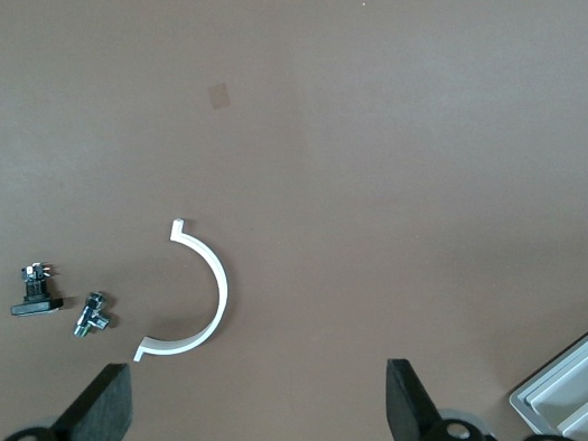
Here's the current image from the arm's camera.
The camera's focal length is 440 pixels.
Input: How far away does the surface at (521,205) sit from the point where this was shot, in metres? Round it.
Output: 0.57 m.
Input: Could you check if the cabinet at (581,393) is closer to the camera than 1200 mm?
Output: Yes.
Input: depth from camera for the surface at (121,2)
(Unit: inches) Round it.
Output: 21 in.
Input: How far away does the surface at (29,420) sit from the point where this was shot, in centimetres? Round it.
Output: 59 cm.
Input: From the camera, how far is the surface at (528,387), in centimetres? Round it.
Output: 59 cm.
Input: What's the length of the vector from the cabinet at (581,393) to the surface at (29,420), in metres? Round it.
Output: 0.74 m.
